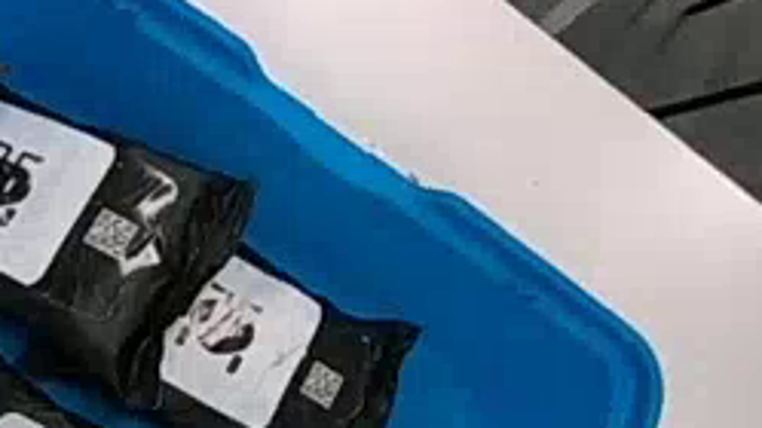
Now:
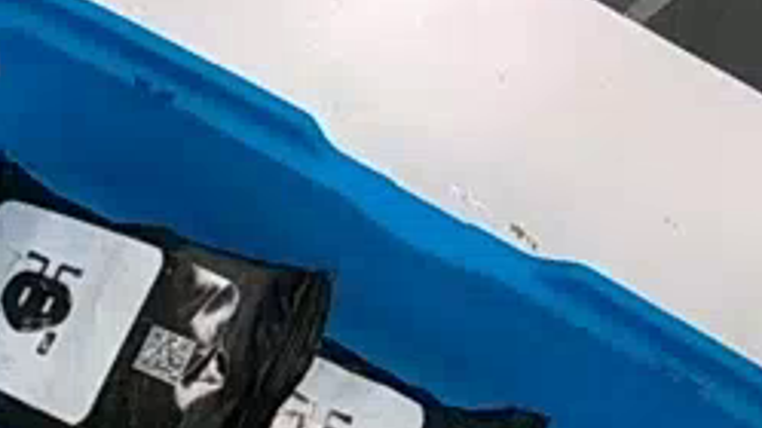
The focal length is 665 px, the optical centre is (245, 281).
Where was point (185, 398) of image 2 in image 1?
[126, 268]
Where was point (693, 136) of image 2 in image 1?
[563, 118]
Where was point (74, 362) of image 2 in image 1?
[31, 233]
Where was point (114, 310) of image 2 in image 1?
[70, 192]
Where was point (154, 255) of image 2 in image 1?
[107, 150]
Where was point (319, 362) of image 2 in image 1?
[237, 261]
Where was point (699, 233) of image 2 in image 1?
[559, 199]
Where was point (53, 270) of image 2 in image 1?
[15, 156]
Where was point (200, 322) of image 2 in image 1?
[144, 209]
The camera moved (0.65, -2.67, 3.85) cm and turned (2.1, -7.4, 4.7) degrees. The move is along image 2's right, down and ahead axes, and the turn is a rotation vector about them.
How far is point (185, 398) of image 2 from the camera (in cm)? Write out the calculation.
In image 1: (126, 268)
Lens distortion: small
Without the rotation = (126, 268) rotated by (-2.1, 7.4, -4.7) degrees = (213, 299)
Shift in y = 299 − 398 = -99 px
Pixels from centre = 299 − 281 = 18 px
Depth = (focal length × move down − pixels from centre × move ahead) ÷ shift = (665 × (-2.67) − 18 × 3.85) ÷ (-99) = (-1775.55 − 69.3) ÷ (-99) = -1844.85 ÷ (-99) = 18.6 cm
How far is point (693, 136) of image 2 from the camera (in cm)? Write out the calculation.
In image 1: (563, 118)
Lens distortion: small
Without the rotation = (563, 118) rotated by (-2.1, 7.4, -4.7) degrees = (657, 102)
Shift in x = 657 − 693 = -36 px
Pixels from centre = 657 − 245 = 412 px
Depth = (focal length × move right − pixels from centre × move ahead) ÷ shift = (665 × 0.65 − 412 × 3.85) ÷ (-36) = (432.25 − 1586.2) ÷ (-36) = -1153.95 ÷ (-36) = 32.1 cm
